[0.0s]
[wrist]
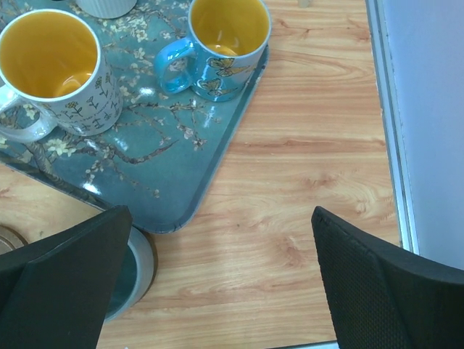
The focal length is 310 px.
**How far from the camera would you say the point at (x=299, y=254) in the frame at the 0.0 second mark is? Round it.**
40cm

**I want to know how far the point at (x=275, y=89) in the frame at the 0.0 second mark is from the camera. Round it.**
43cm

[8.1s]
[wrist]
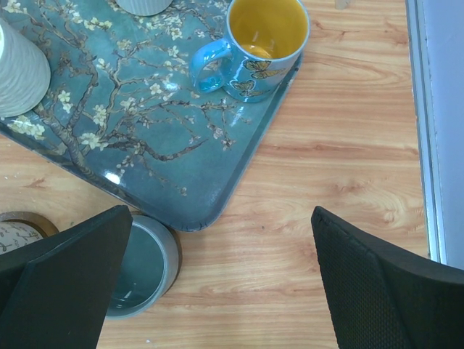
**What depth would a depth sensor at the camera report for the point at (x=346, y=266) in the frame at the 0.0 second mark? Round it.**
11cm

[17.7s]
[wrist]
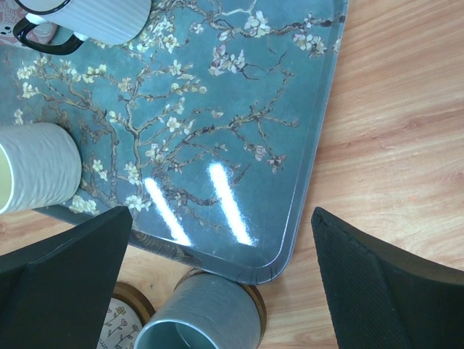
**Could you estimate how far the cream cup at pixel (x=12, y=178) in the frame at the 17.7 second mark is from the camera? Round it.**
30cm

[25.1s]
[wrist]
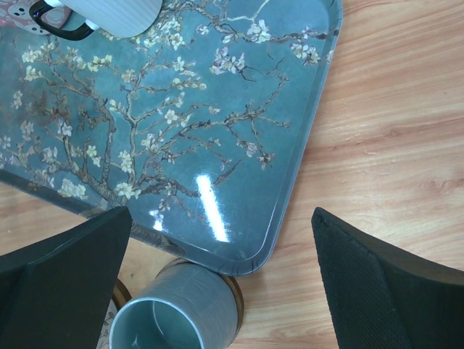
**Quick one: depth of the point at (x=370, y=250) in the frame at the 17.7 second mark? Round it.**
9cm

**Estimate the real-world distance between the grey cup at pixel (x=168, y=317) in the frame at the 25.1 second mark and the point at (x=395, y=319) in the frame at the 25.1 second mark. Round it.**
31cm

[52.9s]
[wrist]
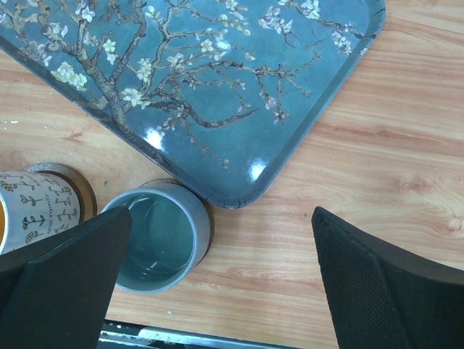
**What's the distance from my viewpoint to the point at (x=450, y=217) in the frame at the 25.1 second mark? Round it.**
28cm

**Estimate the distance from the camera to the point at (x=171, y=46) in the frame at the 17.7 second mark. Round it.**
32cm

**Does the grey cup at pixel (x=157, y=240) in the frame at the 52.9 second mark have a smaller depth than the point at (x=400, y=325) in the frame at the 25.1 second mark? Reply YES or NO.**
NO

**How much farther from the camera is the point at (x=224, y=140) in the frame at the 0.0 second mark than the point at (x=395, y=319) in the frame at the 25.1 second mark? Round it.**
32cm

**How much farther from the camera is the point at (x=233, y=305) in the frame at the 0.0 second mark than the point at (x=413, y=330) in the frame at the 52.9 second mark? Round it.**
31cm

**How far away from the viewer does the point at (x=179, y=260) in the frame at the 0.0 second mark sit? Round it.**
38cm

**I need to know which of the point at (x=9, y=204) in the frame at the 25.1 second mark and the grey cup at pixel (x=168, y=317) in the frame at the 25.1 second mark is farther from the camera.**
the point at (x=9, y=204) in the frame at the 25.1 second mark

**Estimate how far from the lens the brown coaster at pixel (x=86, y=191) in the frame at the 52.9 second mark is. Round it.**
35cm

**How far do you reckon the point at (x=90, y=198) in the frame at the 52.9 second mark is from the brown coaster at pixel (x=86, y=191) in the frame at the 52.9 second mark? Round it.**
1cm

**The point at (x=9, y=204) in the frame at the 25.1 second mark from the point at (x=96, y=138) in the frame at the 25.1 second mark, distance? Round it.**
17cm

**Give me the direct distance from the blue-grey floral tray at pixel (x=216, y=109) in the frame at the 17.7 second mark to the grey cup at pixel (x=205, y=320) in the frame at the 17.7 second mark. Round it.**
19cm

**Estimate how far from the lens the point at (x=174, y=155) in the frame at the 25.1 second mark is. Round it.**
35cm

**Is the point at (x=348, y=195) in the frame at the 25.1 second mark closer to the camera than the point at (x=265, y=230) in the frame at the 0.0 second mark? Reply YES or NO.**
YES

